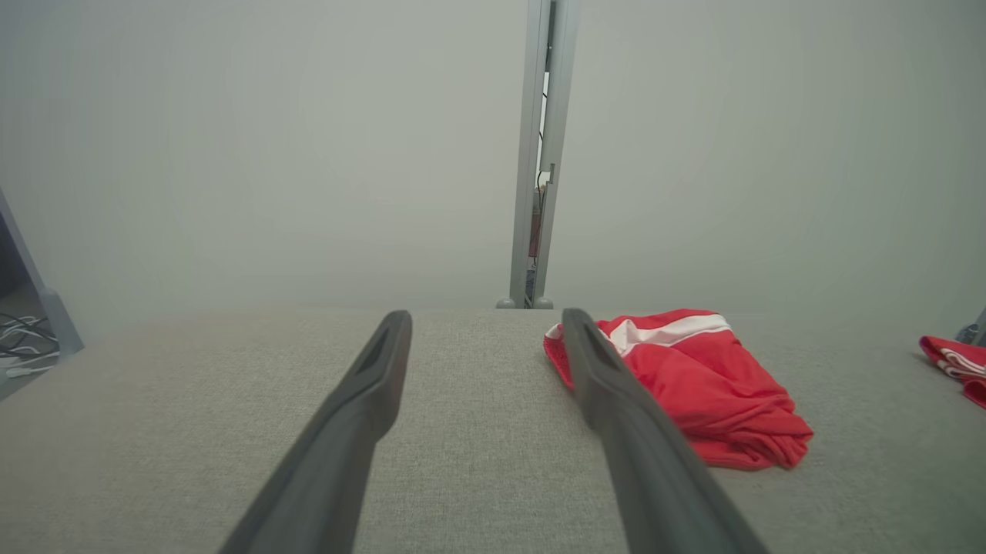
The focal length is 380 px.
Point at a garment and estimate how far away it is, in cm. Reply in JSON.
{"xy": [727, 405], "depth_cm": 24.0}
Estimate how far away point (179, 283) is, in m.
0.729
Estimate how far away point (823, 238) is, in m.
0.700
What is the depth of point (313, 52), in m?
0.559
